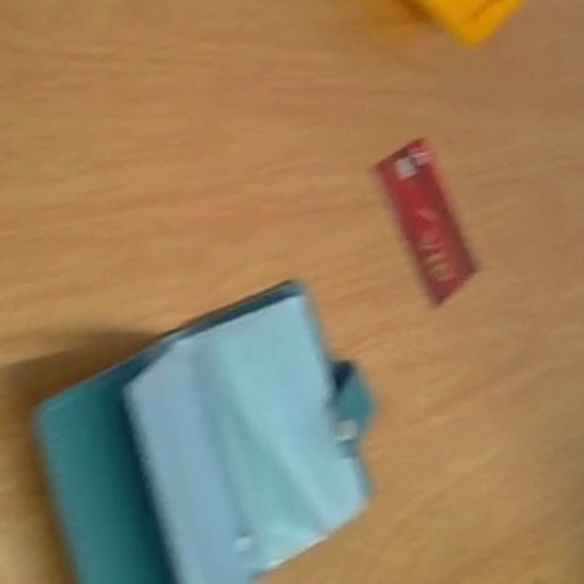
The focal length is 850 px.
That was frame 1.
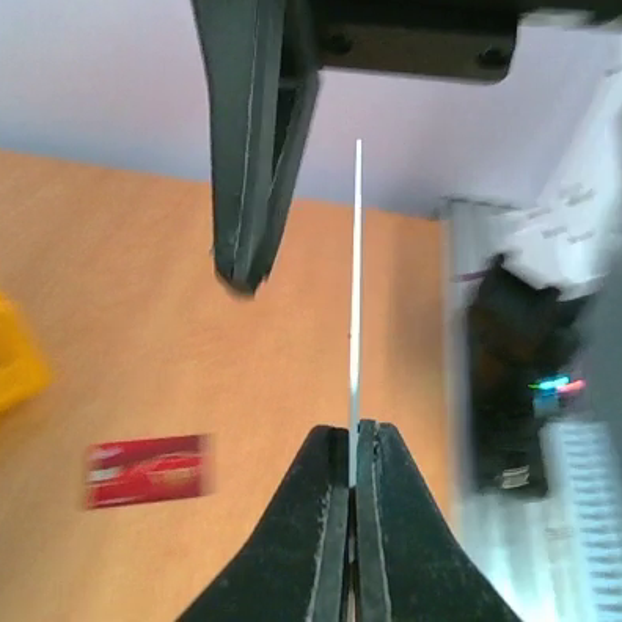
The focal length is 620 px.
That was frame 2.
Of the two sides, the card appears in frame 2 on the left.
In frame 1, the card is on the right.
